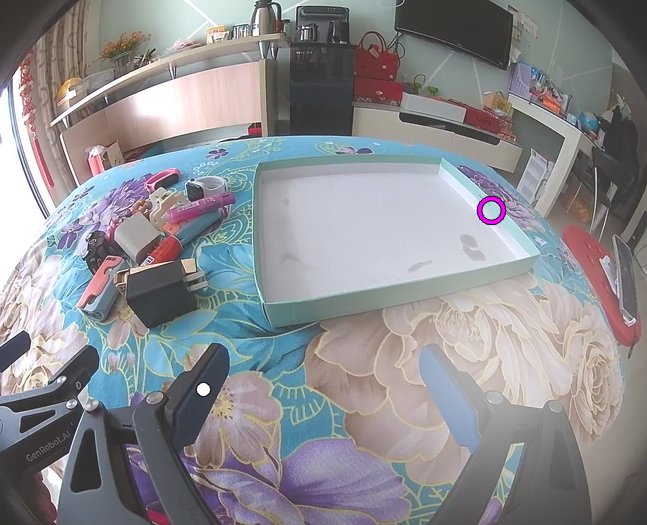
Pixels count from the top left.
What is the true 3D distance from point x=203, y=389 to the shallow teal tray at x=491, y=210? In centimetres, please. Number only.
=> 34.9
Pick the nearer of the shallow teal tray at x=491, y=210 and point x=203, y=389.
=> point x=203, y=389
